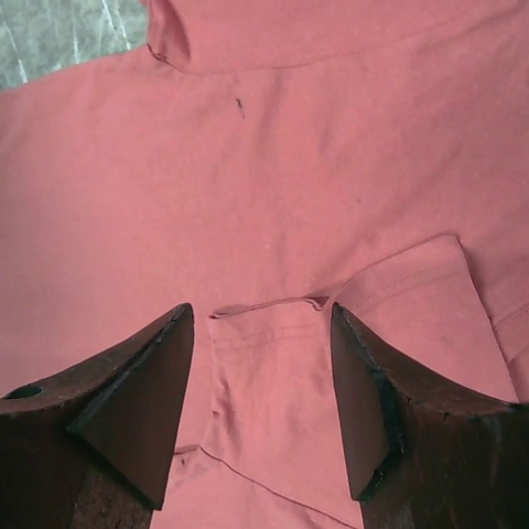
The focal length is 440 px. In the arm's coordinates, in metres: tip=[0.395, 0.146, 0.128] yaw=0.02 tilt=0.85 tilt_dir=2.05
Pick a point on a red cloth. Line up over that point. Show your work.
Red cloth: pixel (407, 162)
Where the gripper would land: (354, 271)
Gap right in the image ≈ 0.026 m
Gap up in the image ≈ 0.059 m
Image right, in the arm's axes = (cos(yaw), sin(yaw)) = (cos(0.02), sin(0.02)) = (1.000, 0.020)
Image up, in the arm's axes = (-sin(yaw), cos(yaw)) = (-0.020, 1.000)
Move = gap right × image right + gap up × image up = 0.026 × (1.000, 0.020) + 0.059 × (-0.020, 1.000) = (0.025, 0.060) m
Goal = tip + move = (0.395, 0.146) + (0.025, 0.060) = (0.420, 0.206) m
Distance to move = √(0.025² + 0.060²) = 0.065 m
Lined up to begin with (within 0.02 m)? 0.065 ≥ 0.02, so no
